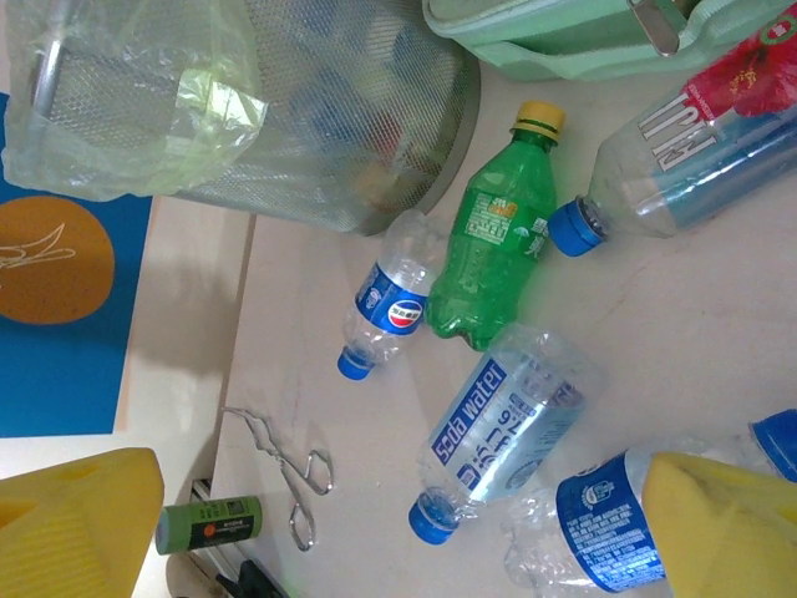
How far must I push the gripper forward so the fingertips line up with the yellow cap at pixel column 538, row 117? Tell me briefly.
25.4 cm forward.
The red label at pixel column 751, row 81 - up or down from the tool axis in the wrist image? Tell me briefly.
Should be up.
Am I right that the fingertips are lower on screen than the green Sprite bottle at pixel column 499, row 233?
Yes.
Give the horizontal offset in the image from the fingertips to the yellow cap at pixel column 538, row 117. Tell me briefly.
Probably 8.5 cm right.
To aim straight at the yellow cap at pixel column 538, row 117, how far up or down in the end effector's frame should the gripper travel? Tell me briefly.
Should be 3.7 cm up.
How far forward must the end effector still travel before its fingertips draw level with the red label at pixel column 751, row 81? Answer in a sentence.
It's 15.8 cm.
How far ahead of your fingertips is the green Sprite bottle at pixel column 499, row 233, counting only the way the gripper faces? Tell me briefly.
21.7 cm along the approach axis.
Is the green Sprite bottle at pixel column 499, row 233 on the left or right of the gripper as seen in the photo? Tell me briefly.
right
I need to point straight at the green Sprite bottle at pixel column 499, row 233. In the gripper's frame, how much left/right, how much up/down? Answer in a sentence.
Shift 6.0 cm right and 2.7 cm down.
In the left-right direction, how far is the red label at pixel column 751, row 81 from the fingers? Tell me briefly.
14.8 cm right.
